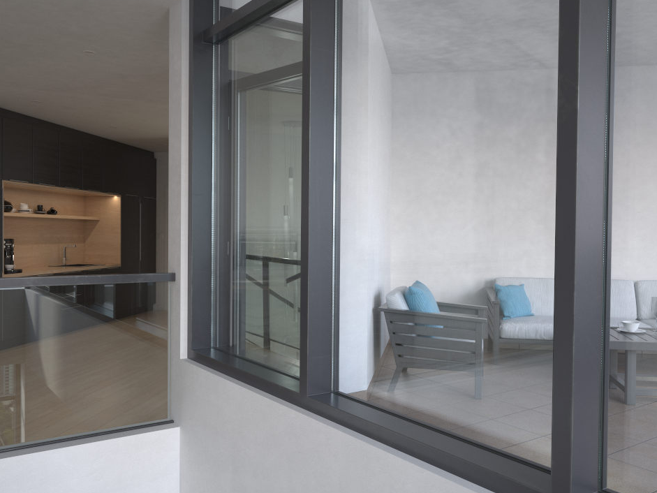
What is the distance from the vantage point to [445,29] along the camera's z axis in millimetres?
2110

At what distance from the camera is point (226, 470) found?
3.13 metres

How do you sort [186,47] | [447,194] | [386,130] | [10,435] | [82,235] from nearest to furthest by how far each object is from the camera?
[447,194]
[386,130]
[10,435]
[186,47]
[82,235]

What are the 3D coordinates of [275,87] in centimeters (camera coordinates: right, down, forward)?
(-26, -78, 305)

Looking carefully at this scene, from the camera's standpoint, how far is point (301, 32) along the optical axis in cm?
285

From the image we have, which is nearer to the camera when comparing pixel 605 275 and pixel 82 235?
pixel 605 275

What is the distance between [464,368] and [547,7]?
1.14 m

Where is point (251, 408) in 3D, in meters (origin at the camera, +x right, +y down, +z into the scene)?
(-0.36, 0.76, 2.91)

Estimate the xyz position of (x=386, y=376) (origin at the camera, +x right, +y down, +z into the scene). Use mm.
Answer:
(222, 499, 2372)

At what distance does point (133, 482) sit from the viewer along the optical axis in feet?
11.4

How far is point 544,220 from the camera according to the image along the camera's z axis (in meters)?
1.79

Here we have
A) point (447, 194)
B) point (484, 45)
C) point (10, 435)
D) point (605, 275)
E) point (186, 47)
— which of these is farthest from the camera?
point (186, 47)

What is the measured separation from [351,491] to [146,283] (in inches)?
74.2

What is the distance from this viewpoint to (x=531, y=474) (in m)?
1.77

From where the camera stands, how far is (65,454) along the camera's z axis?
3.27m

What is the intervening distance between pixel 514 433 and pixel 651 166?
87 cm

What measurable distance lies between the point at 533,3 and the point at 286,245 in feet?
5.16

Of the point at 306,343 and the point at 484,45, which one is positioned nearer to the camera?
the point at 484,45

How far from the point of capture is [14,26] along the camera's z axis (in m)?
4.13

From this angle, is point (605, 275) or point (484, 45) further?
point (484, 45)

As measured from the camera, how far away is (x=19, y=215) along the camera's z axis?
7635 mm

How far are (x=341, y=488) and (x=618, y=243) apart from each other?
1364 mm

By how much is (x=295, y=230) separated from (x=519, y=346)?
1.32 metres
